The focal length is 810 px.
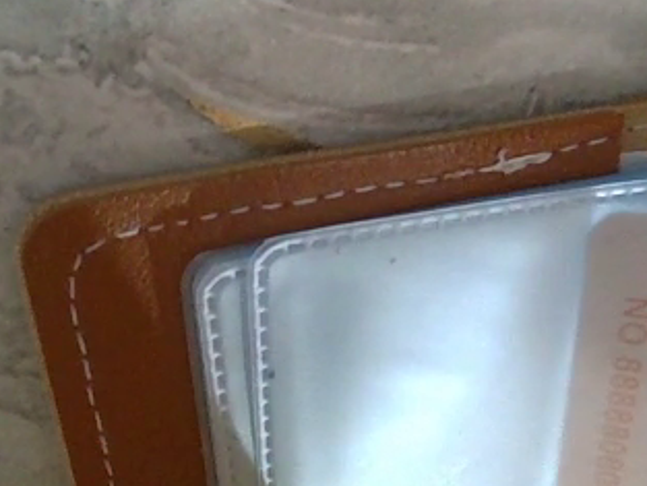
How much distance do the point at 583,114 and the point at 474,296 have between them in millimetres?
20

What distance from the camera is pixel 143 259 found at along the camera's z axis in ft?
0.225

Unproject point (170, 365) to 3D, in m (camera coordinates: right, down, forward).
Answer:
(-0.014, 0.011, 0.074)

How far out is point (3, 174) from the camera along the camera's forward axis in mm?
66

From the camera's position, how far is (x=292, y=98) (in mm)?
73

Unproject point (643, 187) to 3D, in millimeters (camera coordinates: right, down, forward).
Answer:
(31, -5, 82)

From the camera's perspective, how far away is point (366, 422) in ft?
0.272

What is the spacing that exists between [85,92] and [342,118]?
2.3 centimetres

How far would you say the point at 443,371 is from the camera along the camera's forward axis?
8.3cm

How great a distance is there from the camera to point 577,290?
0.085 metres

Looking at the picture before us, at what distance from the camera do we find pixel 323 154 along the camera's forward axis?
73 millimetres

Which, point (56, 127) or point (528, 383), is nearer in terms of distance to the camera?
point (56, 127)

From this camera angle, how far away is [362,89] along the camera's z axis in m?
0.075

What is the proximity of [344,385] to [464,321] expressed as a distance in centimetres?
1.4

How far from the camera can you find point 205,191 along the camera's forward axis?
6.9 centimetres

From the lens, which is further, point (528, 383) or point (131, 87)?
point (528, 383)

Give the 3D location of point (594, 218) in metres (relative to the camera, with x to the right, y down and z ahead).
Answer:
(0.027, -0.002, 0.082)

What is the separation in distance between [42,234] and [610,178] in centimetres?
5.4

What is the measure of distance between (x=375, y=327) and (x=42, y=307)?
3.1 centimetres

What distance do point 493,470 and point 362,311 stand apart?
0.094 feet
